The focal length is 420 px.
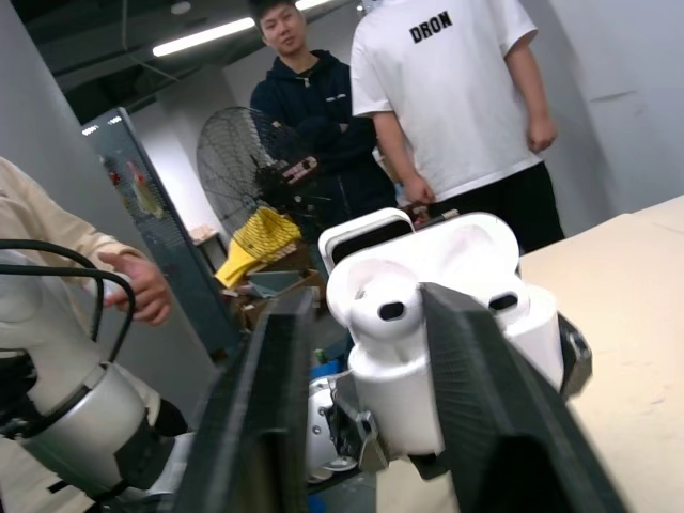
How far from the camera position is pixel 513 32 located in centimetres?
128.4

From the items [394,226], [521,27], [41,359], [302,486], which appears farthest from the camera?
[521,27]

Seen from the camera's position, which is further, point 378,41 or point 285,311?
point 378,41

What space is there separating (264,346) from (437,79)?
1.367 m

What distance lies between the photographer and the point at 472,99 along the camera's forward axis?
1.275 meters

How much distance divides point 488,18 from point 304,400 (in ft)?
4.928

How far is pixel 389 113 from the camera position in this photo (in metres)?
1.385

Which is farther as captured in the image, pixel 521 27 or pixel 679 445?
pixel 521 27

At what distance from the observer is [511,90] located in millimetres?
1304

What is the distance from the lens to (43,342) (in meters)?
0.249

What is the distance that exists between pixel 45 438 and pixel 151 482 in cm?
7.0

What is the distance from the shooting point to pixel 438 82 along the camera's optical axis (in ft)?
4.194

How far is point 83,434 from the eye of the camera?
10.06 inches

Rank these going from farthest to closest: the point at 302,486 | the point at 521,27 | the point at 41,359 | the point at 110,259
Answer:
1. the point at 521,27
2. the point at 110,259
3. the point at 41,359
4. the point at 302,486

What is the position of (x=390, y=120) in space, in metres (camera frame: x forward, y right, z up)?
(1.387, 0.178, 0.450)

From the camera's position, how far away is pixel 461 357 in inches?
2.82

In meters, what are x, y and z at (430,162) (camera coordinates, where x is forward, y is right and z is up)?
(1.369, 0.305, 0.304)

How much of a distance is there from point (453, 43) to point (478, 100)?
0.619ft

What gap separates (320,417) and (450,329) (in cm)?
22.2

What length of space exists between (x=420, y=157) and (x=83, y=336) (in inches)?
49.32

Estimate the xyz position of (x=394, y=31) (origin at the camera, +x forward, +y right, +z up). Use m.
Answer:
(1.299, 0.181, 0.700)

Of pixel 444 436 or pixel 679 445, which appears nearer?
pixel 444 436

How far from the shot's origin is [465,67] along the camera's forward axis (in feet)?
4.146
